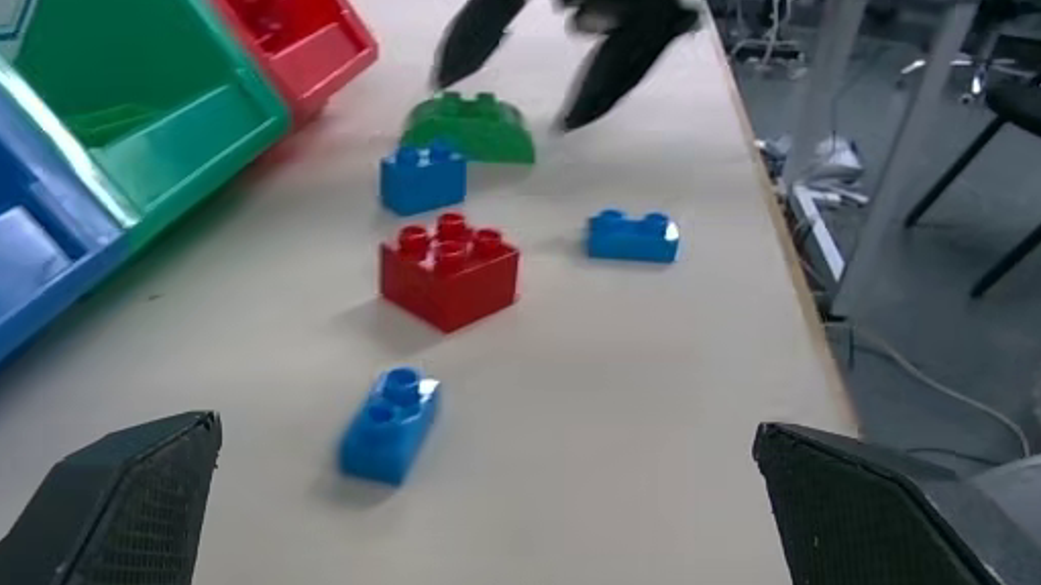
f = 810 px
Find the true width of the small blue block at pixel (381, 443).

approximately 17 mm

which of the green bin at pixel (155, 137) and the small blue block at pixel (381, 443) does the camera see from farther away

the green bin

If you stretched a string from the small blue brick at pixel (618, 237) straight to the green bin at pixel (155, 137), how long would it be?

approximately 157 mm

Distance of the small blue brick at pixel (618, 237) from the lens?

approximately 282 mm

